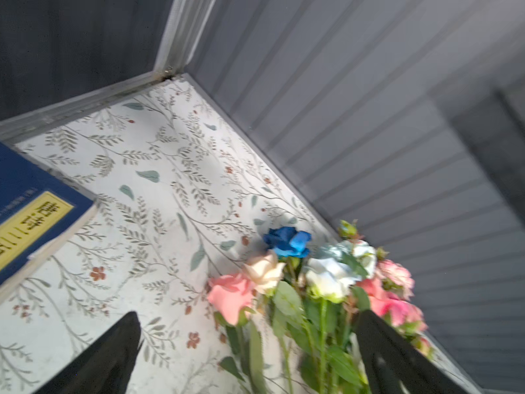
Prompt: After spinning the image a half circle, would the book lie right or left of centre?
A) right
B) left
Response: A

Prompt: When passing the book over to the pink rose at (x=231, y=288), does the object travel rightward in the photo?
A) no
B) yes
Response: B

